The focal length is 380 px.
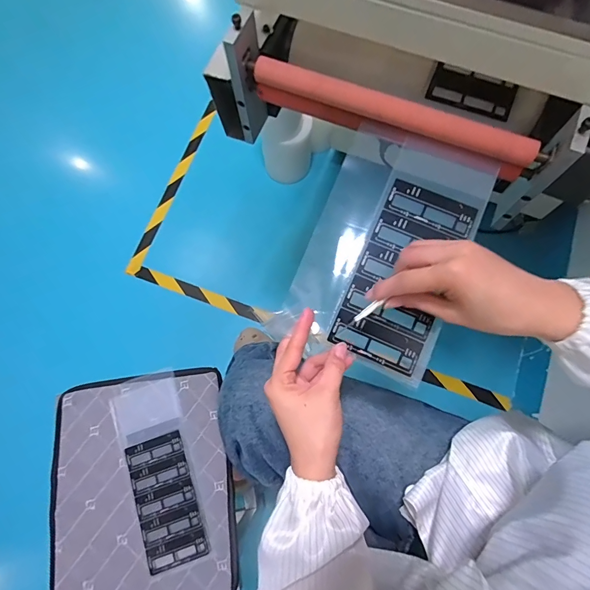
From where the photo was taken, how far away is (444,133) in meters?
0.381

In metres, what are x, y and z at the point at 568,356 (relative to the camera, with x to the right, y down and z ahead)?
(0.208, 0.047, 0.290)

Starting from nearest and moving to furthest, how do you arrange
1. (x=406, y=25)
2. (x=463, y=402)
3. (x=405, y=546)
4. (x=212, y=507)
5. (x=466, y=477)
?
(x=406, y=25) → (x=466, y=477) → (x=405, y=546) → (x=212, y=507) → (x=463, y=402)

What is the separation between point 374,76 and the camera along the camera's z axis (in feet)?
1.416

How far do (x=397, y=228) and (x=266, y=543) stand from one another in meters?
0.306

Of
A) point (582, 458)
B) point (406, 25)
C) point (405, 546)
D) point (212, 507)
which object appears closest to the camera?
point (582, 458)

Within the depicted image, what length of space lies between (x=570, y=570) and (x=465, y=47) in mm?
403

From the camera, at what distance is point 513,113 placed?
39.8cm

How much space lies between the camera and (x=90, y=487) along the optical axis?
0.585 metres

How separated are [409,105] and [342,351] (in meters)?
0.251

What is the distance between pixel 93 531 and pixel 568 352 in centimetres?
66.0

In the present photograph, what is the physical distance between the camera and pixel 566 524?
0.240 metres

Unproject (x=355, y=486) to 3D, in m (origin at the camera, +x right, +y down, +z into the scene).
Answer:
(0.070, 0.220, 0.438)

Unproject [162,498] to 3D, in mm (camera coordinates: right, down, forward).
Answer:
(-199, 305, 572)

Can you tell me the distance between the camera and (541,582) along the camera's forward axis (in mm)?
226

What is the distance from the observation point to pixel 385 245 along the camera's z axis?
380mm

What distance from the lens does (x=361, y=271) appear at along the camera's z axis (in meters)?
0.377

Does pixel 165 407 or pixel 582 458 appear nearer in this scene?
pixel 582 458

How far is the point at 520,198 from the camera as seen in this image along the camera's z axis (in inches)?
15.88

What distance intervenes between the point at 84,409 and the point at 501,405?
0.971 metres

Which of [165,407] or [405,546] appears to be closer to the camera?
[405,546]

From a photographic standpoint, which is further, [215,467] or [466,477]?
[215,467]

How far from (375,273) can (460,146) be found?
0.155 meters
